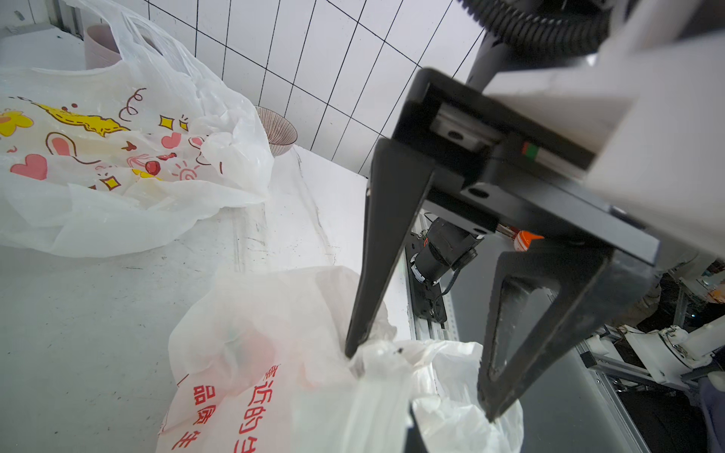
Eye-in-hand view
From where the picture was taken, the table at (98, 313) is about 24.3 cm away.
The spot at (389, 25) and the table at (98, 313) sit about 59.1 cm from each other.
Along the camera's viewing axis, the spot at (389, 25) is 49.8 cm out.
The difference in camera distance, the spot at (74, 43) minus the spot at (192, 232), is 10.4 cm.
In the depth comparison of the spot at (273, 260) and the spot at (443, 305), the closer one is the spot at (273, 260).
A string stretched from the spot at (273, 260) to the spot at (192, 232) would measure 10.6 cm.
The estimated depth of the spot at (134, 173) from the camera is 30.7 cm.
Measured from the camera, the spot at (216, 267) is 32.4 cm away.
